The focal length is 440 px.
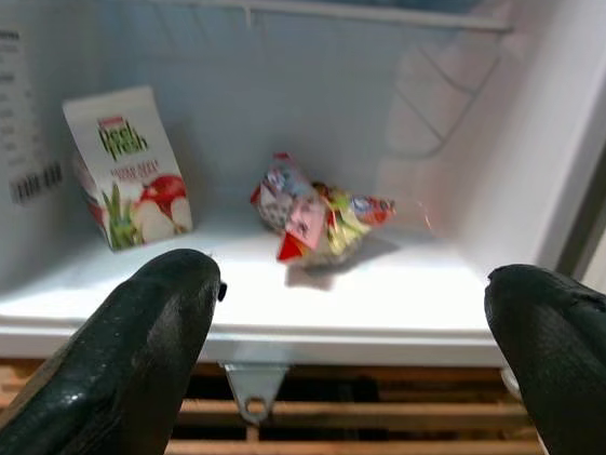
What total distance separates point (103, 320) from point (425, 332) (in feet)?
0.86

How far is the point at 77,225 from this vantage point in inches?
14.08

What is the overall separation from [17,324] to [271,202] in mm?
196

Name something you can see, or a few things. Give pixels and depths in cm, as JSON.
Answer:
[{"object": "carton", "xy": [132, 169], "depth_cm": 34.2}, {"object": "snack packets", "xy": [320, 221], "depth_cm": 32.5}]

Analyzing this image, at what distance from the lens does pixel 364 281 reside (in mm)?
337

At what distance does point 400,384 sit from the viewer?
0.31 metres

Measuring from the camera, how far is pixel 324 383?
0.31 m

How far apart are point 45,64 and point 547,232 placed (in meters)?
0.36

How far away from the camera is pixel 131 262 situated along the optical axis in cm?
33.7

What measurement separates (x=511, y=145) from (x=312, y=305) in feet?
0.59

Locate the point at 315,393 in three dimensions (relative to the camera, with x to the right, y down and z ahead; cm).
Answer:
(0.9, 11.8, 30.7)

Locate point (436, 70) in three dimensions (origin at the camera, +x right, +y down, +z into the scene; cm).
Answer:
(12.4, -14.5, 39.9)

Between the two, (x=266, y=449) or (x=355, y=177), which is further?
(x=355, y=177)

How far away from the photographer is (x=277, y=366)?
29.9 cm

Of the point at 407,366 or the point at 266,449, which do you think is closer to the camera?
the point at 266,449

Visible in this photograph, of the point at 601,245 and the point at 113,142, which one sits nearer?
the point at 601,245

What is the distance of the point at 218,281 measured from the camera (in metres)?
0.10

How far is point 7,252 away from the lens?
0.30 metres
